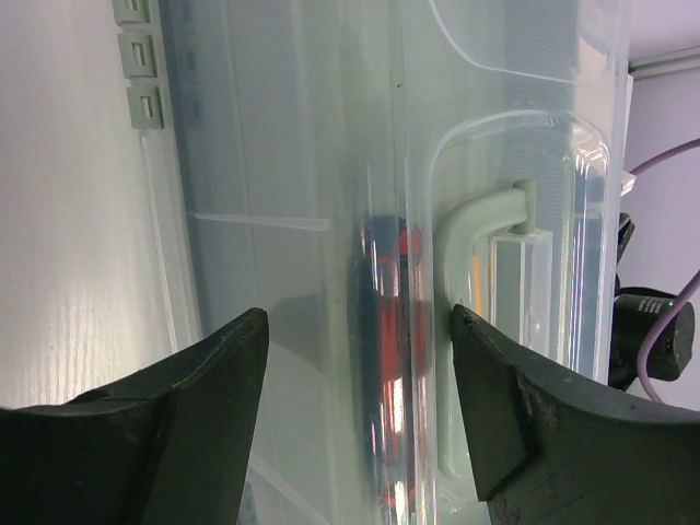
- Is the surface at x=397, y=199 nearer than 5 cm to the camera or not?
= No
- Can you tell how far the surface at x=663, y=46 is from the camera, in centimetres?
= 66.1
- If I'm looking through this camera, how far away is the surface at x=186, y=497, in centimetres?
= 8.1
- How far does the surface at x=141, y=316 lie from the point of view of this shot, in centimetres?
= 27.5
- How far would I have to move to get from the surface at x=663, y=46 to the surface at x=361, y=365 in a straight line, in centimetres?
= 80.8
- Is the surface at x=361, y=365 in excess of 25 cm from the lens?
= No
